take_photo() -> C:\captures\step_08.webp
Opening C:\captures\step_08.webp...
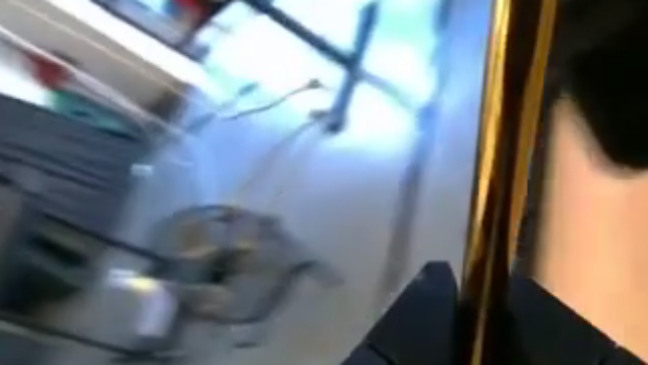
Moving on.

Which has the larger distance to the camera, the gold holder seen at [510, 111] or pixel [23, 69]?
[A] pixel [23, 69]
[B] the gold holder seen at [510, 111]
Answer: A
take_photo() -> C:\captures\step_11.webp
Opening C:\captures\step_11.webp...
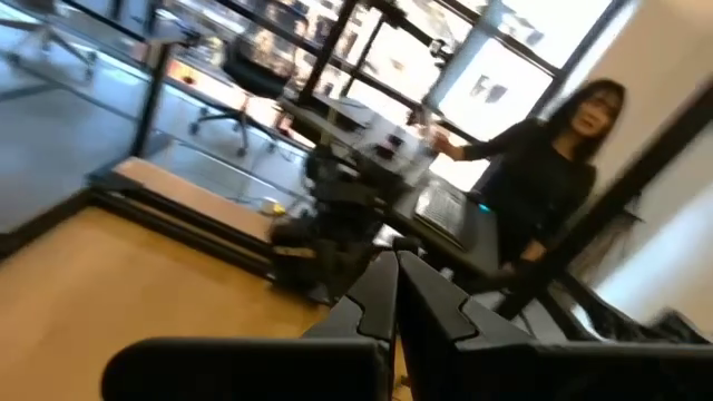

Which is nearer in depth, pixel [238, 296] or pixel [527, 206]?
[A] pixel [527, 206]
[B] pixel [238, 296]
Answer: B
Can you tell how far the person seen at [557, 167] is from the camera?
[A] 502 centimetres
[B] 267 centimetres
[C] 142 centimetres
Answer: C
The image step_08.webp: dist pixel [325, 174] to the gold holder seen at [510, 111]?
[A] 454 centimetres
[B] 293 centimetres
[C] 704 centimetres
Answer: B
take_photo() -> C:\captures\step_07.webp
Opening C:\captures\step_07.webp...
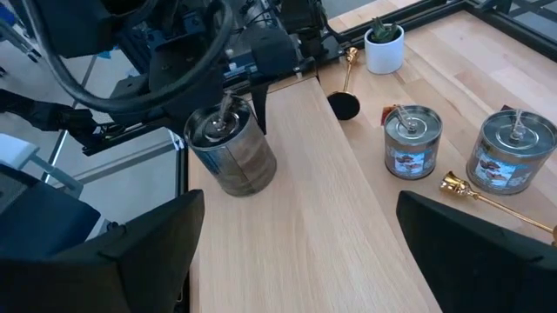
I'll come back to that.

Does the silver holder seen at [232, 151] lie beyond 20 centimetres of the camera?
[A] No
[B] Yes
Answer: B
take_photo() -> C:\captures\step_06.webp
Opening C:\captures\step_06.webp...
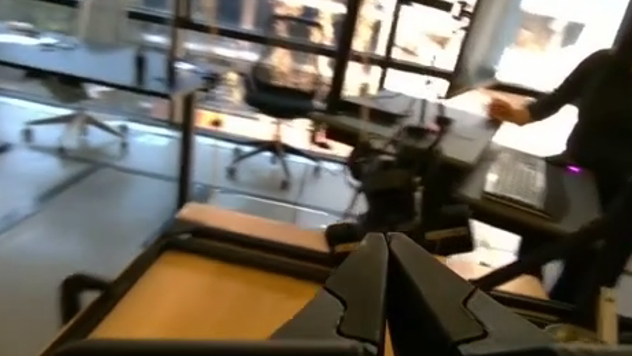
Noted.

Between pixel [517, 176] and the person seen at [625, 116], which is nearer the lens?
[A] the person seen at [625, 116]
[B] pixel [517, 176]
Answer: B
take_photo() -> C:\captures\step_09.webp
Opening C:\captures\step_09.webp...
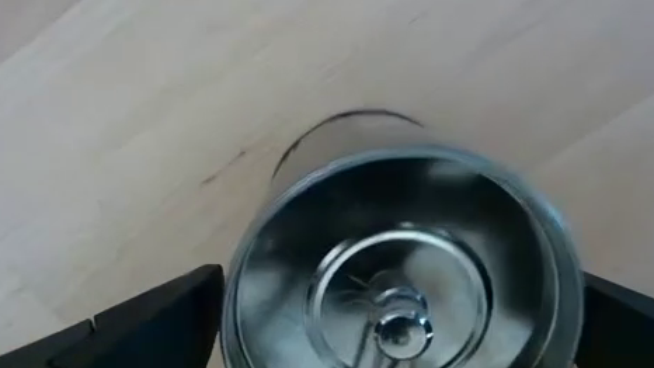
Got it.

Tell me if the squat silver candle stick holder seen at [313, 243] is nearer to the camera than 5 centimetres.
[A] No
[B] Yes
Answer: A
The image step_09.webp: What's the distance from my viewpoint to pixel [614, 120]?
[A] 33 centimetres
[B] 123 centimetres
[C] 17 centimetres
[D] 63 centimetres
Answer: C
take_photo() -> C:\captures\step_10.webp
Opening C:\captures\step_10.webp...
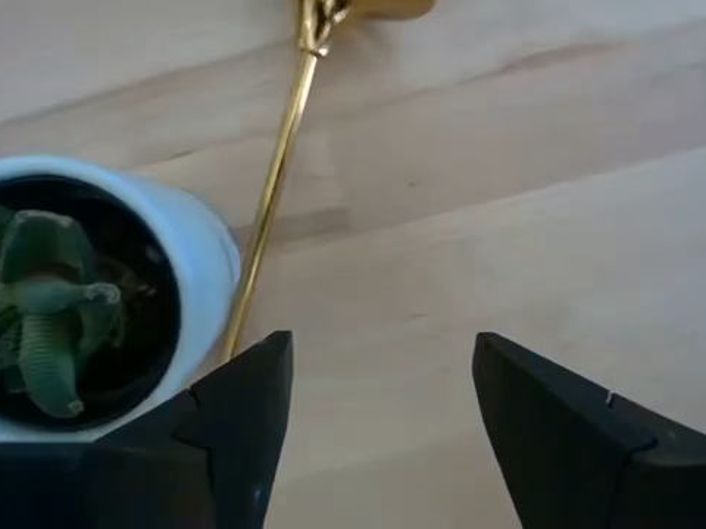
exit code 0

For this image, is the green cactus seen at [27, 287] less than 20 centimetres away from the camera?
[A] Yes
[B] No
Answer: A
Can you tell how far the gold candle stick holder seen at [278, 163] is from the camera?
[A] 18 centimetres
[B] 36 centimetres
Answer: A
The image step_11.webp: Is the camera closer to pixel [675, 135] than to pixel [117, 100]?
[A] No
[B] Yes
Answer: B
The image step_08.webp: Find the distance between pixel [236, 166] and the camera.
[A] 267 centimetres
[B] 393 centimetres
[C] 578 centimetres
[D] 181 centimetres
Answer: B
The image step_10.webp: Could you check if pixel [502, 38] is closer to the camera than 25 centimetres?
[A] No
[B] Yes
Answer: B
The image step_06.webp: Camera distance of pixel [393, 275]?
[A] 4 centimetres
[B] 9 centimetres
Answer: B
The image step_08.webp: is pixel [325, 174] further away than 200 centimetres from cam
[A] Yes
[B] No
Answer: A
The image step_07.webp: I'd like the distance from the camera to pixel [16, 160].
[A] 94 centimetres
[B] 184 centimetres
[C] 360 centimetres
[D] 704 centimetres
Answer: A
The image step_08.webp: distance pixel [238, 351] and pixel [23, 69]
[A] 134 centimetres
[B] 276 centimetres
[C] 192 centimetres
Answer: B
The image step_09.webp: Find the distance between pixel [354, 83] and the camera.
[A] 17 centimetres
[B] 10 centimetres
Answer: A
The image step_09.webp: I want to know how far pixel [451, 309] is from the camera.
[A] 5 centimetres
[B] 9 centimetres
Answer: B
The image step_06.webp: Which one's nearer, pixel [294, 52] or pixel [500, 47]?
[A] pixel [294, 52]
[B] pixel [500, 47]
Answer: B
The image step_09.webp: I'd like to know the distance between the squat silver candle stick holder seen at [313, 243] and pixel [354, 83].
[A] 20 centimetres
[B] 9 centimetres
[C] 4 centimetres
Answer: B
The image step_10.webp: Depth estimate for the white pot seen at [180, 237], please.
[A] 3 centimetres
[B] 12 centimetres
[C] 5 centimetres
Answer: B
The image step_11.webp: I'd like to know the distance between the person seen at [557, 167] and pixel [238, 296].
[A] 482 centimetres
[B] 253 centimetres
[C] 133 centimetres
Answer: C
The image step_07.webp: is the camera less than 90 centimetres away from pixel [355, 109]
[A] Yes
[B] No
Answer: A
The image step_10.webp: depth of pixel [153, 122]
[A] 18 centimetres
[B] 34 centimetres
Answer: A
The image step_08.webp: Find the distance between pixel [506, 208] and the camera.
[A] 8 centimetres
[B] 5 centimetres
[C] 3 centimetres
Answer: A
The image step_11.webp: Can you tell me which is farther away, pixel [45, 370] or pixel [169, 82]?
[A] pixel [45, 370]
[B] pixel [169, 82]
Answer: B
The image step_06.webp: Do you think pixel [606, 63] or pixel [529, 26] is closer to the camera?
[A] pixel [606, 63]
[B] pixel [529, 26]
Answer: A
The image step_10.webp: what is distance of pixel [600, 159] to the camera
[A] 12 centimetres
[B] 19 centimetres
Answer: B
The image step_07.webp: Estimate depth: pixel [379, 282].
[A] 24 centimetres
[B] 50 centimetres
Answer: A
